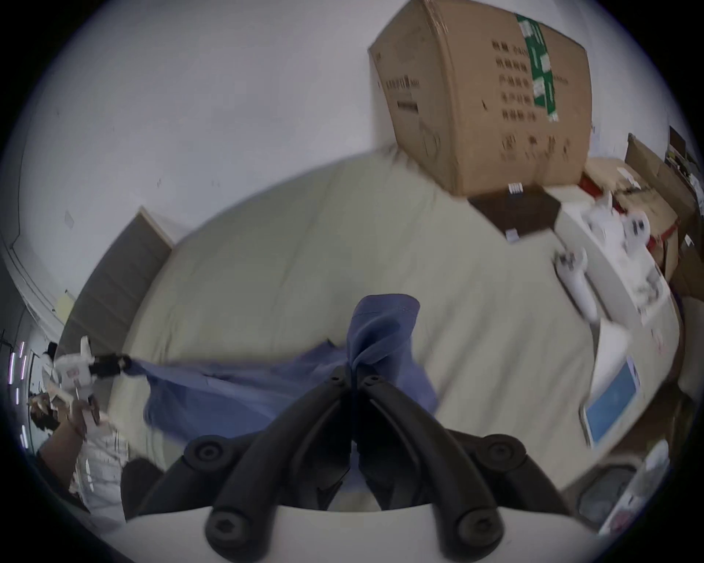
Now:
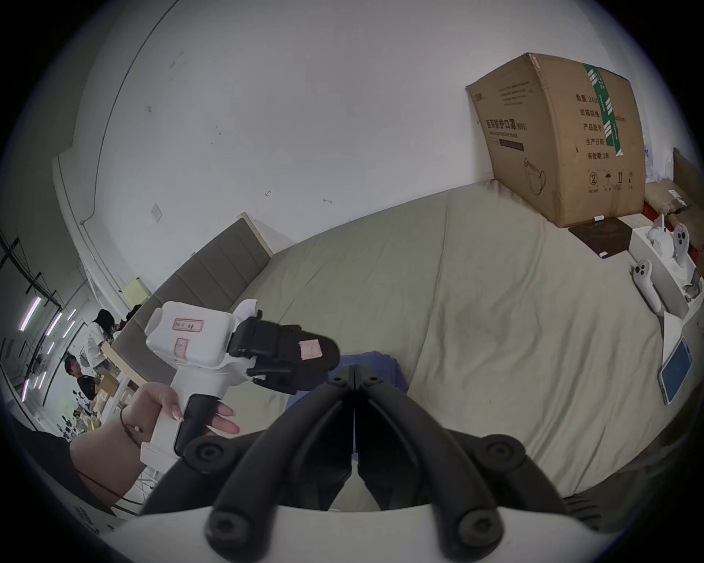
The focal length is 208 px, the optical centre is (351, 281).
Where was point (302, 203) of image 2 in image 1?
[193, 188]
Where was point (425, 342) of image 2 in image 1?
[264, 349]
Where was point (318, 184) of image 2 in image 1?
[205, 166]
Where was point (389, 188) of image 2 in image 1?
[278, 162]
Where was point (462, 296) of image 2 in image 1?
[309, 293]
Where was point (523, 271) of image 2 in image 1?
[388, 257]
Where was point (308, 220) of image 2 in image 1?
[201, 204]
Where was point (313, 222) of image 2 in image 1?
[206, 206]
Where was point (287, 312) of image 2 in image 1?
[172, 315]
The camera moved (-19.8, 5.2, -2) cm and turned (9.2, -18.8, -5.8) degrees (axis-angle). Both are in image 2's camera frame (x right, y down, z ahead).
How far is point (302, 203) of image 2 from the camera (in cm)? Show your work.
Same point in image 1: (193, 188)
Lens distortion: too large to triangulate
Depth by eye ≈ 119.2 cm
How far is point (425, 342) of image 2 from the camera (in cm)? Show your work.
Same point in image 1: (264, 349)
Lens distortion: too large to triangulate
Depth by eye ≈ 37.3 cm
